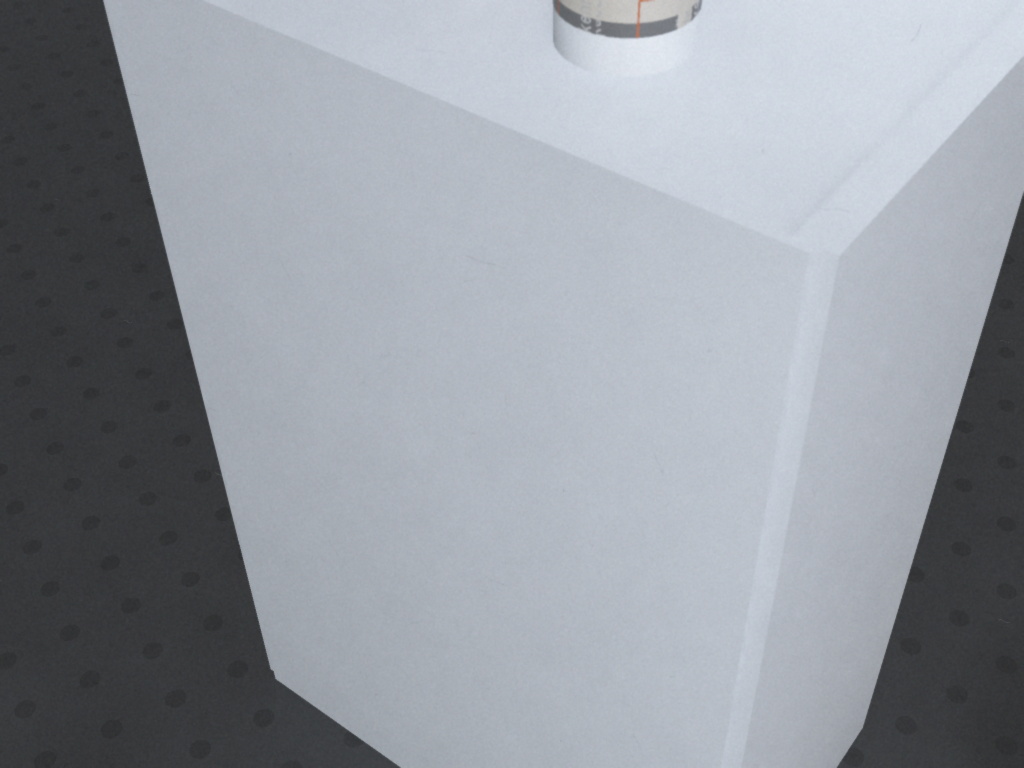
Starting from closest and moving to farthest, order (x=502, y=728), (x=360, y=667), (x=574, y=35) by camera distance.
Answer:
(x=574, y=35), (x=502, y=728), (x=360, y=667)

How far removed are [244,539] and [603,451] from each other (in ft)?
1.120

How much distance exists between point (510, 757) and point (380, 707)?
109mm

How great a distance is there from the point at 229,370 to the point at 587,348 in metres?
0.255

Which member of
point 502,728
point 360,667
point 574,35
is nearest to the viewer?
point 574,35

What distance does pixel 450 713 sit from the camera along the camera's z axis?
765 millimetres

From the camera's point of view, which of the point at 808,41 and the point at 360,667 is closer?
the point at 808,41

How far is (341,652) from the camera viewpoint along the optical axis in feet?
2.664

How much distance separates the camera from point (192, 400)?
1.098 meters

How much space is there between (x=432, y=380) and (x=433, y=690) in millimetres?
253

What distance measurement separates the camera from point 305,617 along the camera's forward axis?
0.815 m

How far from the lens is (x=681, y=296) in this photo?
452 mm

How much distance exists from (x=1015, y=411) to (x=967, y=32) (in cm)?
64.0

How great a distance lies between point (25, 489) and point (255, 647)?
9.52 inches

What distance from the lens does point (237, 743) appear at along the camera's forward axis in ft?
2.872

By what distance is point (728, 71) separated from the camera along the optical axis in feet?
1.570

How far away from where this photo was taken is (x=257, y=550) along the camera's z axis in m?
0.801

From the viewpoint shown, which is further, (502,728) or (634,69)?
(502,728)

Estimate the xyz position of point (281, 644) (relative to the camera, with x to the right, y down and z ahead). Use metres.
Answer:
(-0.146, 0.165, 0.866)

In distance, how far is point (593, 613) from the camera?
605 mm

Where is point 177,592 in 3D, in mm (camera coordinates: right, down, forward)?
(-235, 147, 962)

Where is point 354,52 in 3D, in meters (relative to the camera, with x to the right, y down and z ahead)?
(-0.057, -0.119, 0.492)
